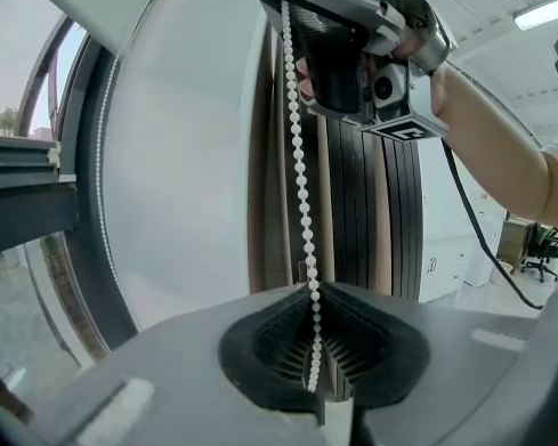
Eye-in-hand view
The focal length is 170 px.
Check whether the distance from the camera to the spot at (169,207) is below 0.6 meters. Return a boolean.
True
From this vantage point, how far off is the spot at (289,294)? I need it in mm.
95 millimeters
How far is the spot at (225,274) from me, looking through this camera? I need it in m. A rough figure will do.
0.30 meters
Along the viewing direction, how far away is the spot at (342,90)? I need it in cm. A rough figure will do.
12 centimeters
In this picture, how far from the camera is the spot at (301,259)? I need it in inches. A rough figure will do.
12 inches
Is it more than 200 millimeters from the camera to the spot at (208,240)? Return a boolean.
True
